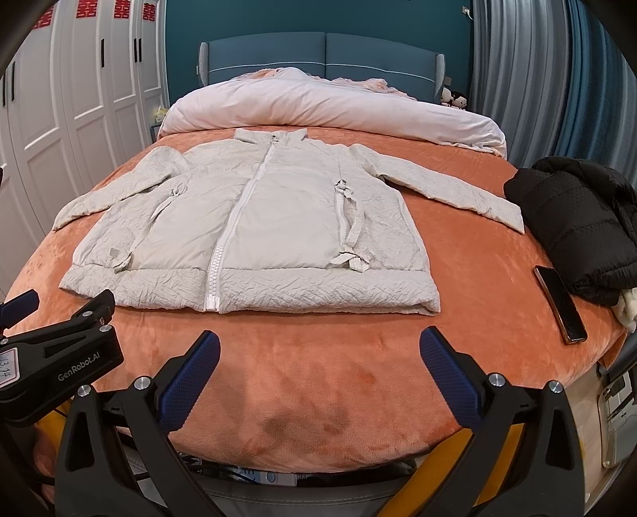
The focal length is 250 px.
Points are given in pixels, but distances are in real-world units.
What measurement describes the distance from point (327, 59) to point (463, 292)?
6.266 feet

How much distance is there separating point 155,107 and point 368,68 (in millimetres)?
1796

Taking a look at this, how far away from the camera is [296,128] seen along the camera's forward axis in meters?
0.92

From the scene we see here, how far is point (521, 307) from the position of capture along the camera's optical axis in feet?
0.87

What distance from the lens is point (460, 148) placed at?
91.0 cm

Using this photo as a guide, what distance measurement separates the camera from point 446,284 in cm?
29.8

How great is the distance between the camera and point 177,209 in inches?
13.23

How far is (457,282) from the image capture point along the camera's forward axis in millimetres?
301

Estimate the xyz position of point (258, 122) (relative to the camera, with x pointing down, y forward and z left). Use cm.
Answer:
(-60.5, 94.1, 26.3)

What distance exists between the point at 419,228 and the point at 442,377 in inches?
13.60

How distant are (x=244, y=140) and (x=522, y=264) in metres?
0.76

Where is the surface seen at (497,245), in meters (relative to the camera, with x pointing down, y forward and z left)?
(-0.025, 0.370, -0.337)

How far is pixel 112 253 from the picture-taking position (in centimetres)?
26.0

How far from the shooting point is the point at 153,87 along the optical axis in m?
1.34

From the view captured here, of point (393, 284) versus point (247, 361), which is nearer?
point (247, 361)

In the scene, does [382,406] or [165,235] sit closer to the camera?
[382,406]

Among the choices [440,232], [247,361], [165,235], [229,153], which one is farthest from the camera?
[229,153]

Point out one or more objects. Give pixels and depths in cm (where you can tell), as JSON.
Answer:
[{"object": "black coat", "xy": [577, 223]}, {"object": "phone", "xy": [560, 304]}, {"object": "blue headboard", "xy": [323, 52], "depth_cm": 135.9}, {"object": "pale duvet", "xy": [331, 107], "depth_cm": 86.6}]
